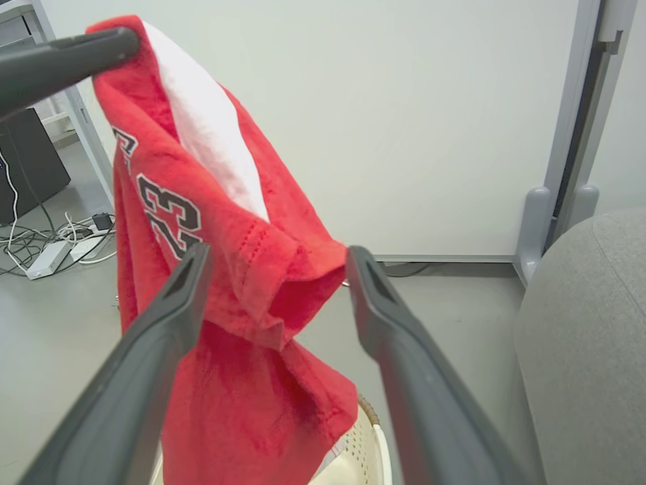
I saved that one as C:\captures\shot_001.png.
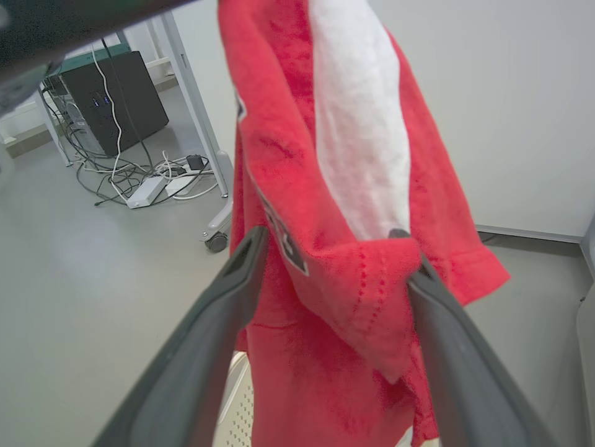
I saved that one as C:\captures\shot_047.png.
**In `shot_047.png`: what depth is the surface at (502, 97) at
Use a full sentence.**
The estimated depth of the surface at (502, 97) from the camera is 517 mm.

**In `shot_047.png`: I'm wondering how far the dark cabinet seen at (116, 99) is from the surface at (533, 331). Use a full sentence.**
The Euclidean distance from the surface at (533, 331) to the dark cabinet seen at (116, 99) measures 2091 mm.

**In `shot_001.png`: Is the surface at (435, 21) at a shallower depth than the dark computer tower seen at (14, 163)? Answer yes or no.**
Yes.

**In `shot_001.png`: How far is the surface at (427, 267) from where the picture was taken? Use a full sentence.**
The range from the camera to the surface at (427, 267) is 907 mm.

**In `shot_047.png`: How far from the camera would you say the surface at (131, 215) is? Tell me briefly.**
The depth of the surface at (131, 215) is 1230 mm.

